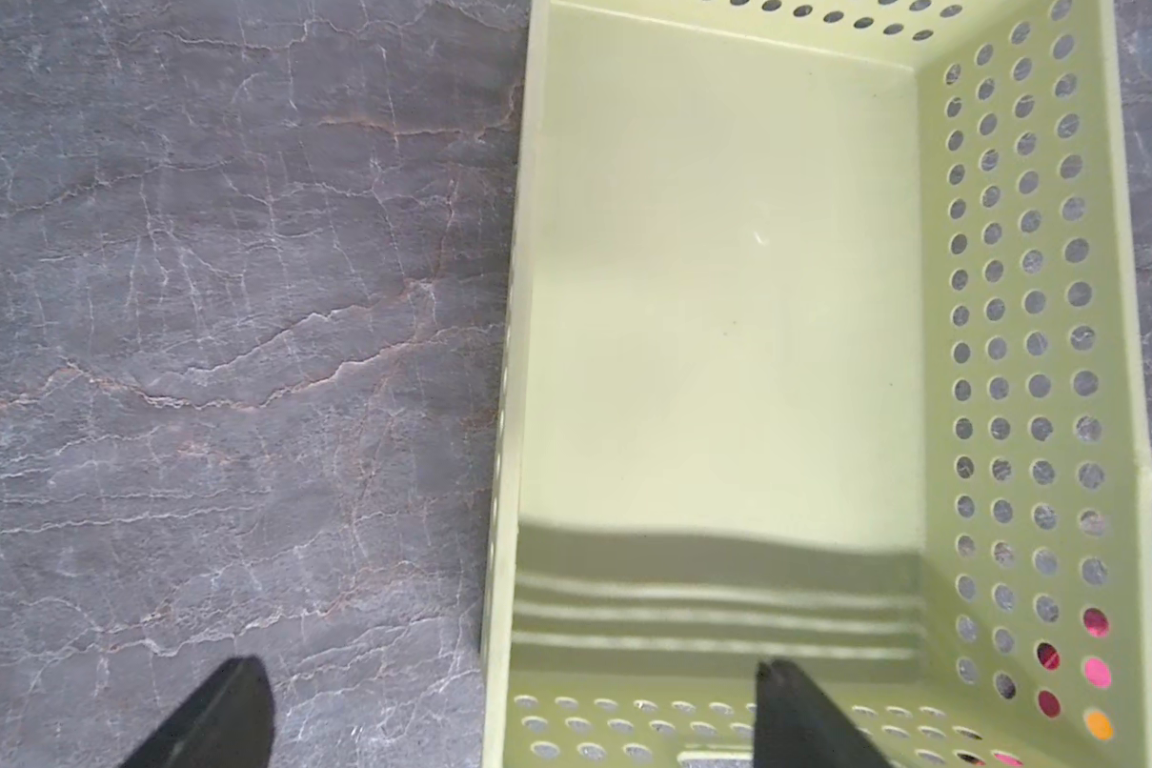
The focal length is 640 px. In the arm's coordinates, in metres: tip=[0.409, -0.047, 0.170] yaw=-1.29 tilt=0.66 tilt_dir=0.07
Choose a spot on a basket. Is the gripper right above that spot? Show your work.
Basket: pixel (822, 443)
Where the gripper would land: (435, 551)
Gap right in the picture ≈ 0.166 m
Gap up in the picture ≈ 0.038 m
Picture right, in the arm's axes = (cos(yaw), sin(yaw)) = (cos(-1.29), sin(-1.29)) = (0.277, -0.961)
Picture up, in the arm's axes = (-sin(yaw), cos(yaw)) = (0.961, 0.277)
Move = gap right × picture right + gap up × picture up = 0.166 × (0.277, -0.961) + 0.038 × (0.961, 0.277) = (0.083, -0.149) m
Goal = tip + move = (0.409, -0.047) + (0.083, -0.149) = (0.492, -0.196) m
Length of the move = √(0.083² + (-0.149)²) = 0.171 m
Lined up (within 0.02 m)? 0.171 ≥ 0.02, so no
